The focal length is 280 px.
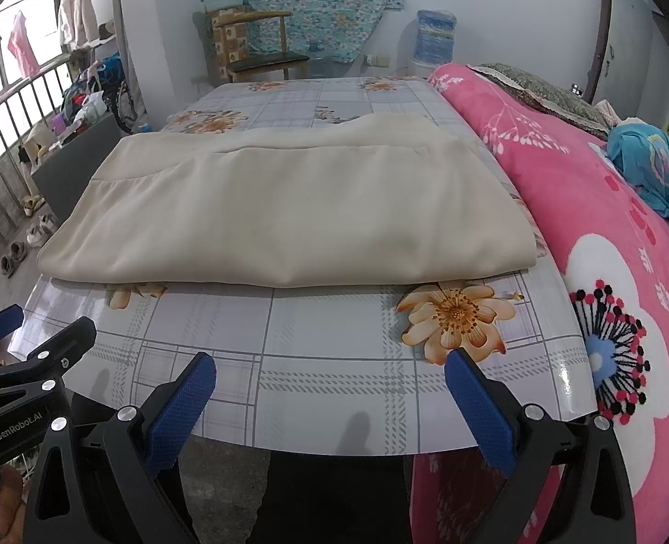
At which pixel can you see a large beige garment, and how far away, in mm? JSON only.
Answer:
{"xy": [286, 220], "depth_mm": 211}

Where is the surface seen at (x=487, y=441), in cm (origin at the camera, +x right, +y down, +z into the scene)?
(4.8, 5.2, 6.7)

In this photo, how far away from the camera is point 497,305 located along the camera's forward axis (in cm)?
19.2

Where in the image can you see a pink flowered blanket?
(608, 229)

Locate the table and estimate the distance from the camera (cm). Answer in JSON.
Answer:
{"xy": [332, 368], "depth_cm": 17.3}

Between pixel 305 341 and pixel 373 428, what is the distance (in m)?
0.07

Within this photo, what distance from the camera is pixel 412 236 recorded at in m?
0.20

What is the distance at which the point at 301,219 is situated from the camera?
0.21m

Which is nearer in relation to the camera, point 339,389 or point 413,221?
point 339,389

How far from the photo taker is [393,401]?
0.520 feet

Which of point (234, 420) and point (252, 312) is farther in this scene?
point (252, 312)

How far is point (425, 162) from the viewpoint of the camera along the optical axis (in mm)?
248

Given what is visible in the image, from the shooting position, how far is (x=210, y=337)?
0.18 m

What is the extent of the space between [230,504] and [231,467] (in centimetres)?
10.9

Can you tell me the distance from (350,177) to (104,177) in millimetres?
324

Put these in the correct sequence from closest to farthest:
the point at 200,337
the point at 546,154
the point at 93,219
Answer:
the point at 200,337
the point at 93,219
the point at 546,154

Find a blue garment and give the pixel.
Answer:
[654,165]

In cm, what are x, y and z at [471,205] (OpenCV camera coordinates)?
(11.6, -5.6, 21.8)

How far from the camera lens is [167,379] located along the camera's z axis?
162mm

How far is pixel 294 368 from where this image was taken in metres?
0.17

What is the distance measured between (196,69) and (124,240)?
2.02m
